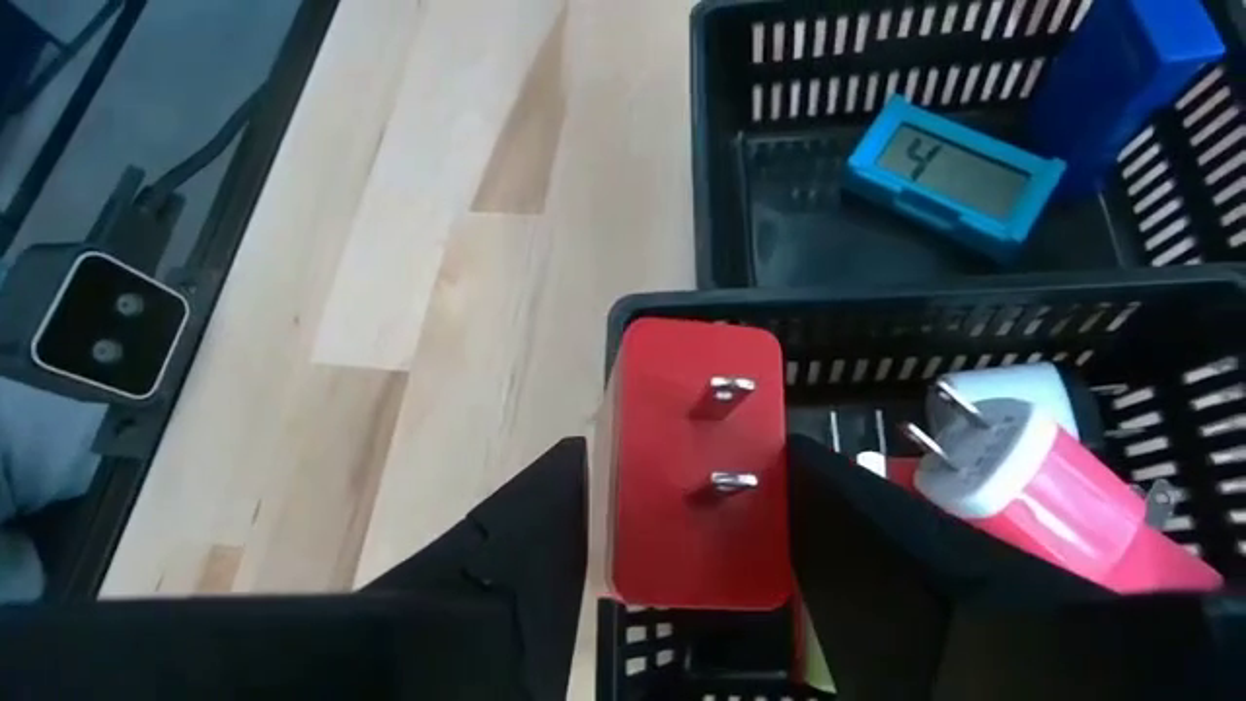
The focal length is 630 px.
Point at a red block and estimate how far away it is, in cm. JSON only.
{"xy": [696, 468], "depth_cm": 10.0}
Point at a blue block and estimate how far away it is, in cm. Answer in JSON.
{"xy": [1153, 55], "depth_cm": 16.3}
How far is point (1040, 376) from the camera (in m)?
0.162
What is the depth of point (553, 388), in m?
0.219
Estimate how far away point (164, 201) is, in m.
0.243
